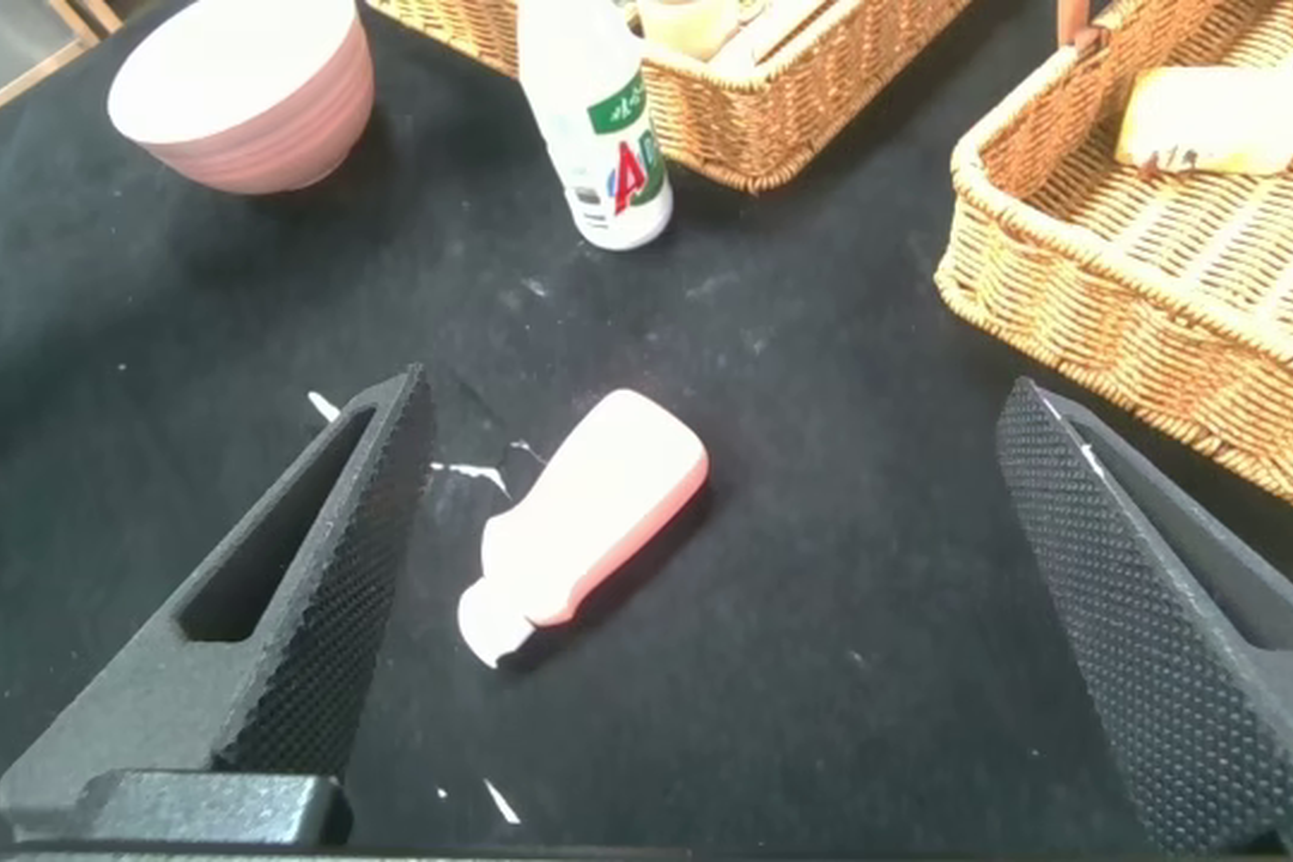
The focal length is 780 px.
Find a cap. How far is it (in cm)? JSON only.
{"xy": [496, 626], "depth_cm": 29.1}
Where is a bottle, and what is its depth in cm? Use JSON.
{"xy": [580, 49], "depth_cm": 31.3}
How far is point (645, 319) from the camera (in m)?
0.37
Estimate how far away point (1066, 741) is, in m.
0.25
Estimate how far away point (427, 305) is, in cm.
40.6
